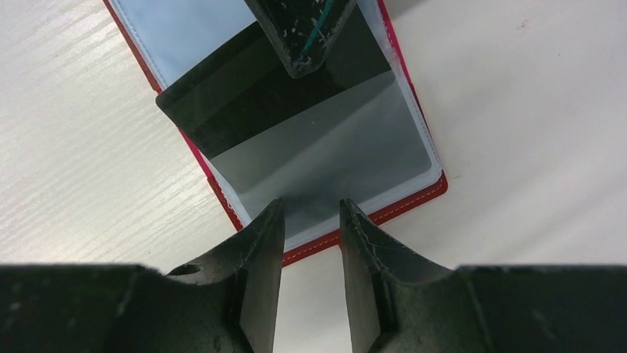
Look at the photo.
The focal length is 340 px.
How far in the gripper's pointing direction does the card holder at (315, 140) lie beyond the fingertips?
0.020 m
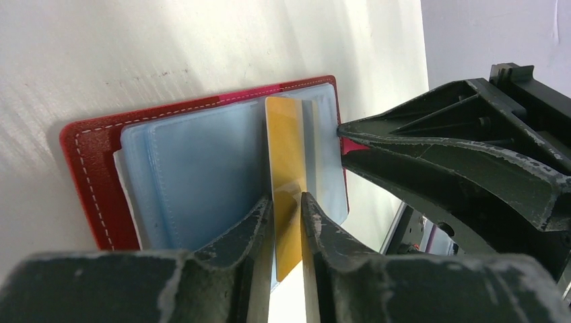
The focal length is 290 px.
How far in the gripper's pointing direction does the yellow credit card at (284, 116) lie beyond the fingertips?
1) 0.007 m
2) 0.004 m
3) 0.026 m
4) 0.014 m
3
